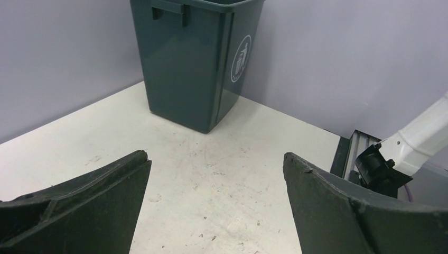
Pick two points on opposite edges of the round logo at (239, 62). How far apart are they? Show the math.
Real span ≈ 12.9 cm
Opposite edges: (233, 82), (248, 35)
Span in pixels = √((248 − 233)² + (82 − 35)²) = 49 px
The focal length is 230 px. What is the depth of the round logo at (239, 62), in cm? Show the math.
Depth = focal length × real span / span in pixels = 230 × 12.9 / 49 = 60.6 cm
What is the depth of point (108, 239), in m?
0.097
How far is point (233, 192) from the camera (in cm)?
51.5
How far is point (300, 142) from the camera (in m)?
0.683
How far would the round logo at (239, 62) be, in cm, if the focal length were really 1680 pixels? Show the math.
Depth = focal length × real span / span in pixels = 1680 × 12.9 / 49 = 442.3 cm
